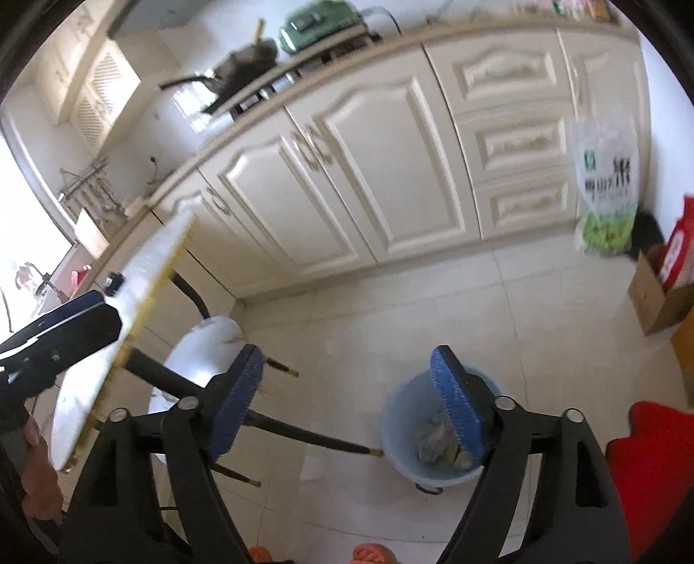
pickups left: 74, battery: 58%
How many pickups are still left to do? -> There are 74 pickups left.
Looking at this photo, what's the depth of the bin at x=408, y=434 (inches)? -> 22.0
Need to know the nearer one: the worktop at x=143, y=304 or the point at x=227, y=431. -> point at x=227, y=431
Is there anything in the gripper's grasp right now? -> No, its jaws are open and don't appear to be holding anything.
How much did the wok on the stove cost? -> The photo can't tell that.
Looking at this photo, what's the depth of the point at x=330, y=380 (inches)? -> 35.5
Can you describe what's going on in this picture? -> A wide, tilted view of a kitchen shows cream cabinets, a pan on the stove, a table and a stool, with a gripper's two jaws reaching in above a tiled floor.
